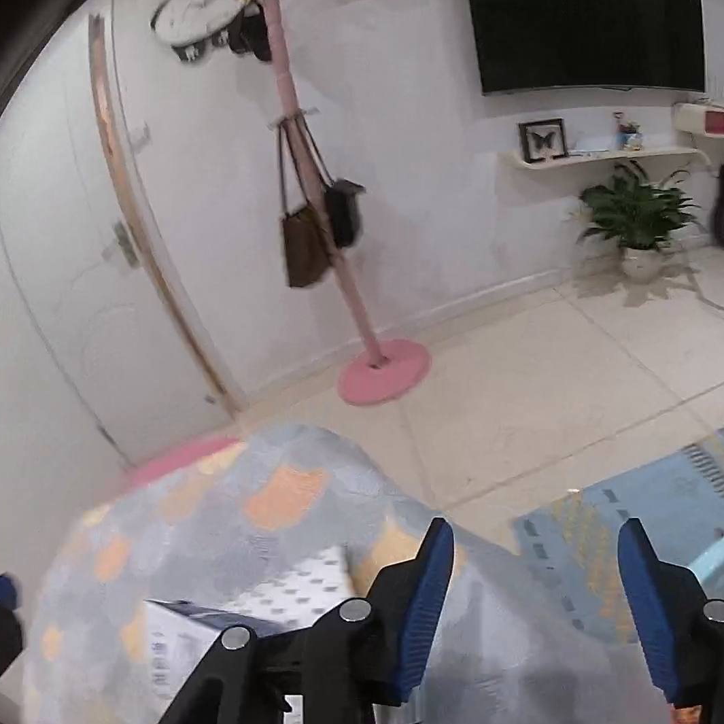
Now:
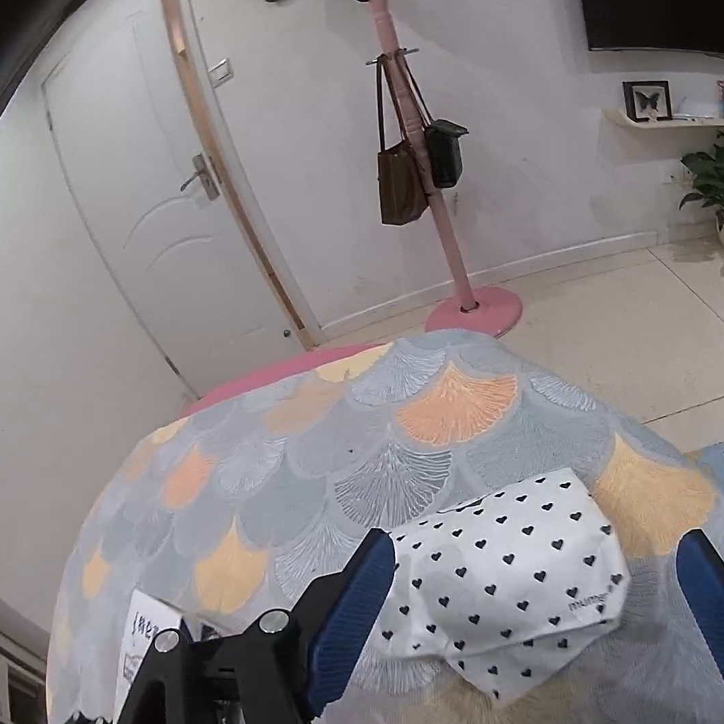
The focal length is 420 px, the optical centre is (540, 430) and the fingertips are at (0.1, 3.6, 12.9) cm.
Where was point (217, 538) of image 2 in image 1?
[136, 607]
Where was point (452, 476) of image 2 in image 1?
[279, 555]
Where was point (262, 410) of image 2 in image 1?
[160, 501]
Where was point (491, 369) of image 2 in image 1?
[309, 463]
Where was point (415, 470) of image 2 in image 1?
[256, 550]
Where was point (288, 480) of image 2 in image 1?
[178, 558]
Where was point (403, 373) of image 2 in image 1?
[253, 468]
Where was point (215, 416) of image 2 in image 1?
[129, 505]
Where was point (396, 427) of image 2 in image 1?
[245, 515]
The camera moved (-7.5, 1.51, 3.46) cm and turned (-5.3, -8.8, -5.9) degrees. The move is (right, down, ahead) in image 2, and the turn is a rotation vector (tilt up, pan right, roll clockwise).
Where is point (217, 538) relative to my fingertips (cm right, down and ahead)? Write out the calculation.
In image 1: (136, 607)
Lens distortion: too large to triangulate
Depth by eye ≈ 16.9 cm
Right of the camera ≈ -17.2 cm
Down from the camera ≈ 5.7 cm
From the fingertips = (right, down, depth) - fingertips = (-17.2, 5.7, 16.9) - (0.1, 3.6, 12.9) = (-17.3, 2.1, 4.0) cm
Is that point where the fingertips would close? no
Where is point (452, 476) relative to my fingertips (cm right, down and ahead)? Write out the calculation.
In image 1: (279, 555)
Lens distortion: too large to triangulate
Depth by eye ≈ 16.7 cm
Right of the camera = (x - centre x) × depth / focal length = (452 - 540) × 16.7 / 420 = -3.5 cm
Down from the camera = (y - centre y) × depth / focal length = (476 - 430) × 16.7 / 420 = 1.8 cm
From the fingertips = (right, down, depth) - fingertips = (-3.5, 1.8, 16.7) - (0.1, 3.6, 12.9) = (-3.6, -1.8, 3.8) cm
Is that point where the fingertips would close? no
